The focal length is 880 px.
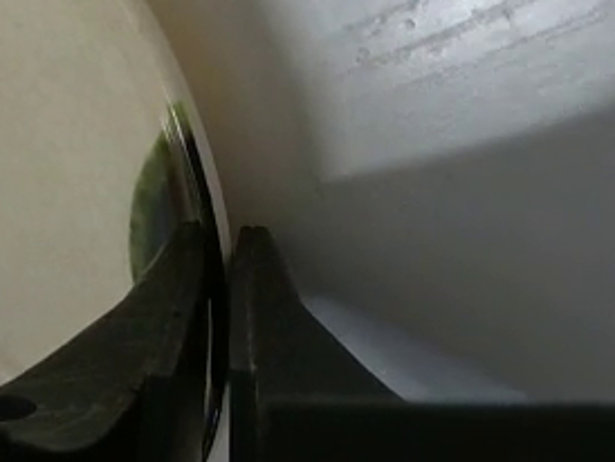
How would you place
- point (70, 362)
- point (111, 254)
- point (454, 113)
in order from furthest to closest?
point (111, 254) > point (454, 113) > point (70, 362)

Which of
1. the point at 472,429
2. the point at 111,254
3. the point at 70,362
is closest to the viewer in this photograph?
the point at 472,429

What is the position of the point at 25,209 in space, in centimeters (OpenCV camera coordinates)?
(-6.0, -0.5, 18.4)

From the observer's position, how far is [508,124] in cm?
11.3

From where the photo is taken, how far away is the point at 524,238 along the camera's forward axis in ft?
0.387

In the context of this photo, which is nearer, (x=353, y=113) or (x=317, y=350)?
(x=317, y=350)

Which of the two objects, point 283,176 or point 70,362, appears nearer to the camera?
point 70,362

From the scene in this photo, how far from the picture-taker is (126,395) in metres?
0.079

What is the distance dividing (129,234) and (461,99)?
0.245ft

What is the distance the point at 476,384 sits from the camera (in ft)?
0.434

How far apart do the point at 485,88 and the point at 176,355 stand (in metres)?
0.052

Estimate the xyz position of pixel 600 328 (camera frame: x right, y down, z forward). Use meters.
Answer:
(0.037, 0.012, 0.116)

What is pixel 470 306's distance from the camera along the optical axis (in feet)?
0.419

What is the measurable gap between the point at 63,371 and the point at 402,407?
5.8 cm

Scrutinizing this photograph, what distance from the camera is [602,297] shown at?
0.114 m

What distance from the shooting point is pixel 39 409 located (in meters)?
0.074

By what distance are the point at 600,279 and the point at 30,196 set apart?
11.7 cm

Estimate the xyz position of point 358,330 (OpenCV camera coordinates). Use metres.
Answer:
(0.008, 0.016, 0.143)

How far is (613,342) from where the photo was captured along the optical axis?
4.56 inches

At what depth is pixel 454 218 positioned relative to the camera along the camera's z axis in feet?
0.405

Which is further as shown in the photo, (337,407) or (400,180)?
(400,180)

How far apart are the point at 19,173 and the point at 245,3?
75 millimetres

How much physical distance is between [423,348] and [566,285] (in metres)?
0.027
